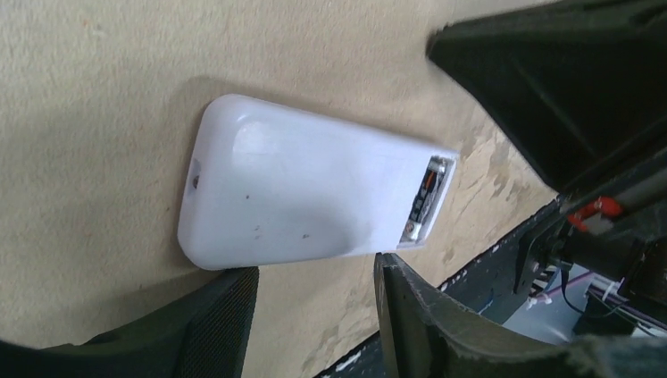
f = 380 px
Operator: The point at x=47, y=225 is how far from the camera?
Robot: 100 millimeters
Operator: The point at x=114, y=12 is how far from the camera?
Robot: 93 millimeters
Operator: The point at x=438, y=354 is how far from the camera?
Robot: 64 millimeters
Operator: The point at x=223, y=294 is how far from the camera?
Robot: 100 millimeters
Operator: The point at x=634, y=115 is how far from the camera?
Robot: 117 millimeters
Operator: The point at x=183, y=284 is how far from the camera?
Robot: 134 millimeters
